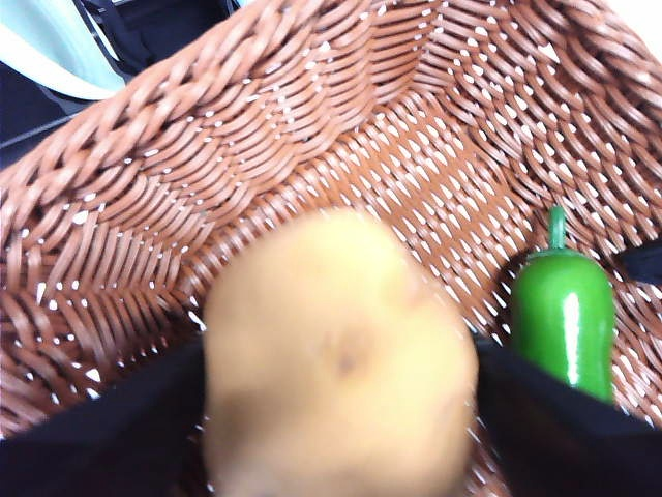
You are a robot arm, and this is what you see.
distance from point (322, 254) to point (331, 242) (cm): 0.4
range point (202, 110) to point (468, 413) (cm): 13.5
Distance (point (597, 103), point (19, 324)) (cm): 21.8
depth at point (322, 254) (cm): 10.2
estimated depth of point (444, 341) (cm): 10.2
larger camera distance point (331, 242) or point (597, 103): point (597, 103)
